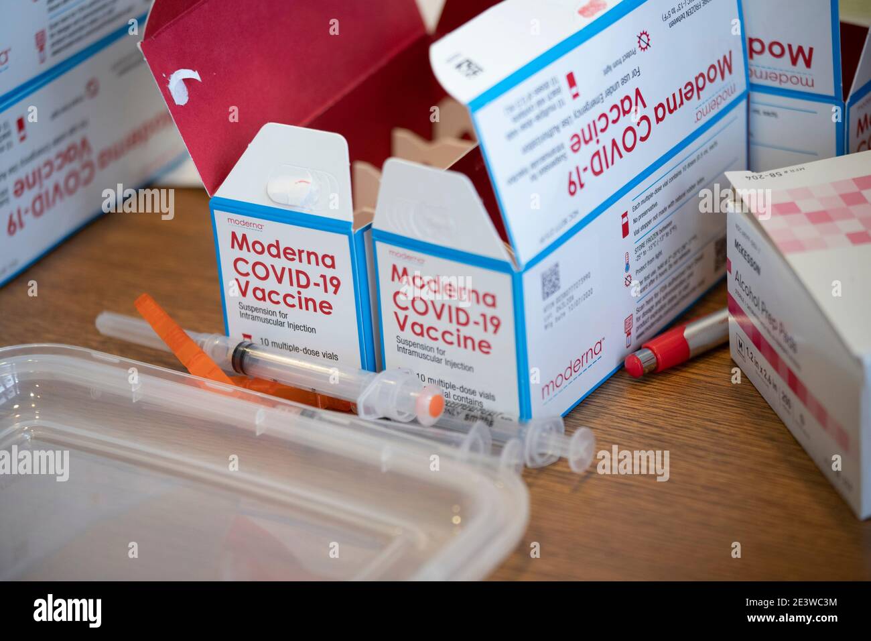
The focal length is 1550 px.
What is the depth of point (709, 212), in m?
0.574
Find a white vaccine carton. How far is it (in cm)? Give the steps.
Location: (295, 249)
Edge pixels: (270, 123), (317, 357)
Apparent size = √((317 - 270)² + (357 - 123)²) = 239 px
Actual size ≈ 8.0 cm
Distance from the camera = focal length · actual size / apparent size = 1550 · 8.0 / 239 = 51.9 cm
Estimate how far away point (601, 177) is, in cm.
50.9
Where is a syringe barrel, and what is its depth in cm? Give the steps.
Location: (302, 371)
Edge pixels: (96, 322), (441, 408)
Apparent size = √((441 - 96)² + (408 - 322)²) = 356 px
Actual size ≈ 12.2 cm
Distance from the camera = focal length · actual size / apparent size = 1550 · 12.2 / 356 = 53.1 cm
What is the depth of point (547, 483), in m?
0.505
